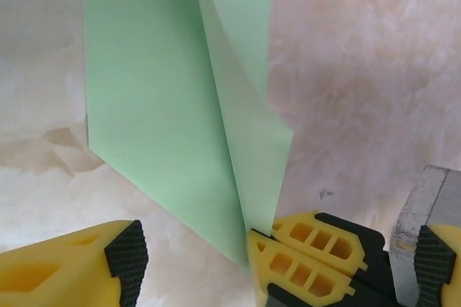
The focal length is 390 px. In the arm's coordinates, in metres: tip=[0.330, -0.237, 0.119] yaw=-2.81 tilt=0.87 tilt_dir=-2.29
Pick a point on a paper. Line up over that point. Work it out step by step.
Paper: pixel (184, 123)
Spot straight below the gripper: (105, 167)
Error right in the image ≈ 0.038 m
Error up in the image ≈ 0.015 m
Image right, in the arm's axes = (cos(yaw), sin(yaw)) = (cos(-2.81), sin(-2.81)) = (-0.946, -0.326)
Image up, in the arm's axes = (-sin(yaw), cos(yaw)) = (0.326, -0.946)
Move = error right * image right + error up * image up = 0.038 * (-0.946, -0.326) + 0.015 * (0.326, -0.946) = (-0.031, -0.027) m
New position = tip + move = (0.330, -0.237) + (-0.031, -0.027) = (0.299, -0.264) m
Length of the move = sqrt((-0.031)^2 + (-0.027)^2) = 0.041 m
Lined up before the move (within 0.02 m)? 0.041 >= 0.02, so no
